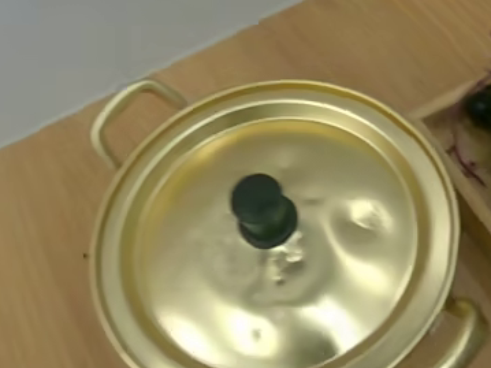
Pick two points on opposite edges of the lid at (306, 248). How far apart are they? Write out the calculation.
True span ≈ 16.9 cm
Edge pixels: (93, 248), (456, 248)
Apparent span = 456 - 93 = 363 px
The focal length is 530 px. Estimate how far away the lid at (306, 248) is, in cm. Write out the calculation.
Distance = focal length * true span / apparent span = 530 * 16.9 / 363 = 24.7 cm
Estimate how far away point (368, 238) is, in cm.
24.0
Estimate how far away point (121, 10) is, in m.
0.343
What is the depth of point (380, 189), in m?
0.250
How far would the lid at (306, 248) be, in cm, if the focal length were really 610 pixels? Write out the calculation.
Distance = focal length * true span / apparent span = 610 * 16.9 / 363 = 28.4 cm
